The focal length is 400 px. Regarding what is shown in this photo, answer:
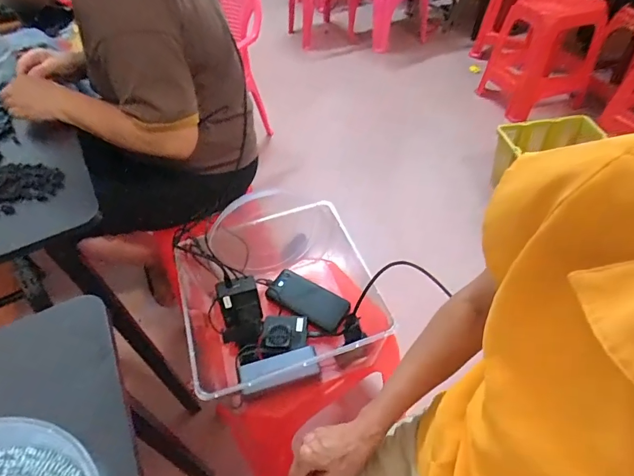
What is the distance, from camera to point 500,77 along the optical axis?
221.6cm

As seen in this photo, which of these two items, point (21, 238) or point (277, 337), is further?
point (277, 337)

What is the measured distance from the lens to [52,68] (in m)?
0.805

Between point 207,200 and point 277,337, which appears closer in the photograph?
point 277,337

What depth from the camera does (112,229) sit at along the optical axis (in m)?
0.885

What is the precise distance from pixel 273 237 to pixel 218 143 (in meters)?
0.232

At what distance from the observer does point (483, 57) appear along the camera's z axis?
250.0cm

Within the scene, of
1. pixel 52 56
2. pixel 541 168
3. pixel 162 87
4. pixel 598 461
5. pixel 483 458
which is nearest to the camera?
pixel 598 461

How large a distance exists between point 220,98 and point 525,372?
70.7cm

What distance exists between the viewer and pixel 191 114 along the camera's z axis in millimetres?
708

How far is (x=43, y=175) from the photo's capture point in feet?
2.077

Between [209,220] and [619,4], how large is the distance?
7.220ft

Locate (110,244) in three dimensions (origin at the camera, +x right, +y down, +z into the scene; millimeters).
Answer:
(-511, 16, 992)

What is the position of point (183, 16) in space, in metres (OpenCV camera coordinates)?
(-0.227, -0.378, 0.685)

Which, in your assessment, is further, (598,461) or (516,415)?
(516,415)

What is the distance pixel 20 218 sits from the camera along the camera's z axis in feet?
1.926

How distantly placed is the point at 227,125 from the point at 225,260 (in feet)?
0.907

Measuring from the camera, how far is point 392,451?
49.7 cm

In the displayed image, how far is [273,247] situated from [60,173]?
1.251ft

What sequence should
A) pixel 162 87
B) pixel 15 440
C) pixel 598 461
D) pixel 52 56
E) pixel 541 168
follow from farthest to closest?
pixel 52 56
pixel 162 87
pixel 15 440
pixel 541 168
pixel 598 461

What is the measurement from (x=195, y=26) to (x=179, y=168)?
0.914 ft

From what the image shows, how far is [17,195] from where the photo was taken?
61.2 cm

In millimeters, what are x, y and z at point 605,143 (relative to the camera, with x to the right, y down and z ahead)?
(163, -53, 226)
